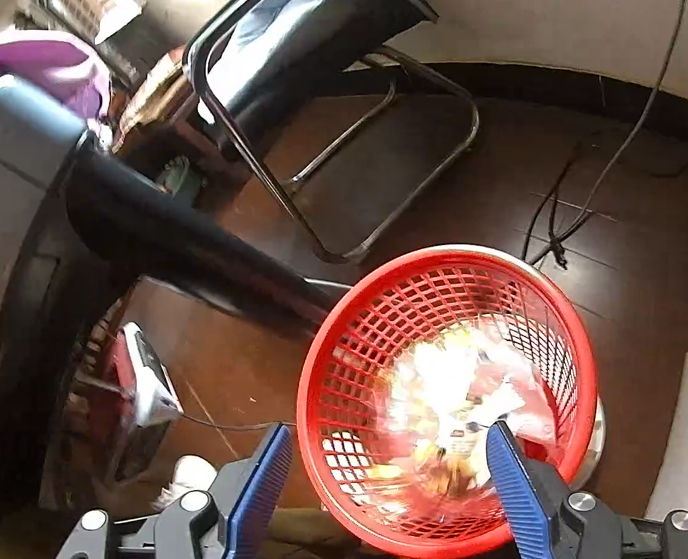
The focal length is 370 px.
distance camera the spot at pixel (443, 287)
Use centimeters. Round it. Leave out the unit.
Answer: 29
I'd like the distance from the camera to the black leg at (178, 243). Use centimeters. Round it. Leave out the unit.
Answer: 27
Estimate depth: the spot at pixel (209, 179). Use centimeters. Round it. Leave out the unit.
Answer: 176
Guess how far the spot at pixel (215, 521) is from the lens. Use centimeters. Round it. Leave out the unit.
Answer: 7
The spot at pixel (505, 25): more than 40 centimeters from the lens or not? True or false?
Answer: True
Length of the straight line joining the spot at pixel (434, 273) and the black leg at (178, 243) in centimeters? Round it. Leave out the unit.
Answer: 20
